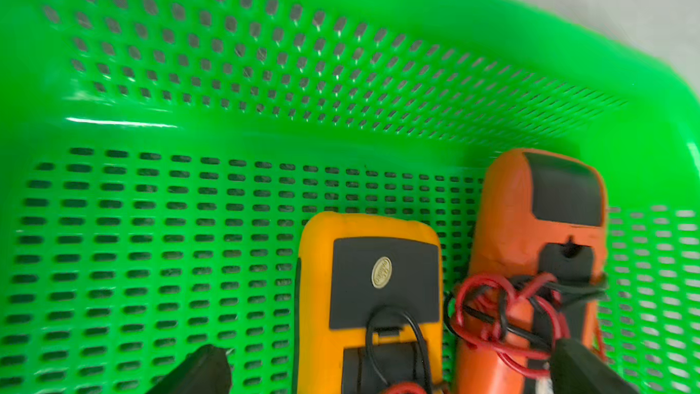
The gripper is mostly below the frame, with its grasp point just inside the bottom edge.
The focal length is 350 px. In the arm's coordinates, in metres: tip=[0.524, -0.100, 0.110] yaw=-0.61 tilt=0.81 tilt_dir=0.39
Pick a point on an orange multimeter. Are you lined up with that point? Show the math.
Orange multimeter: pixel (532, 289)
Going straight down, the gripper lands at: (332, 329)
Error right in the image: about 0.088 m
Error up in the image: about 0.010 m
Image right, in the arm's axes = (cos(yaw), sin(yaw)) = (cos(-0.61), sin(-0.61)) = (0.820, -0.573)
Image up, in the arm's axes = (-sin(yaw), cos(yaw)) = (0.573, 0.820)
Move = error right * image right + error up * image up = 0.088 * (0.820, -0.573) + 0.010 * (0.573, 0.820) = (0.078, -0.042) m
Target = tip + move = (0.524, -0.100) + (0.078, -0.042) = (0.602, -0.142) m
Length of the move = sqrt(0.078^2 + (-0.042)^2) = 0.089 m
Lined up (within 0.02 m)? 0.089 >= 0.02, so no
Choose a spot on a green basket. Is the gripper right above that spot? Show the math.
Green basket: pixel (186, 71)
Going straight down, the gripper lands at: (332, 329)
Error right in the image: about -0.057 m
Error up in the image: about 0.089 m
Image right, in the arm's axes = (cos(yaw), sin(yaw)) = (cos(-0.61), sin(-0.61)) = (0.820, -0.573)
Image up, in the arm's axes = (-sin(yaw), cos(yaw)) = (0.573, 0.820)
Move = error right * image right + error up * image up = -0.057 * (0.820, -0.573) + 0.089 * (0.573, 0.820) = (0.004, 0.106) m
Target = tip + move = (0.524, -0.100) + (0.004, 0.106) = (0.528, 0.006) m
Length of the move = sqrt(0.004^2 + 0.106^2) = 0.106 m
Lined up (within 0.02 m)? 0.106 >= 0.02, so no
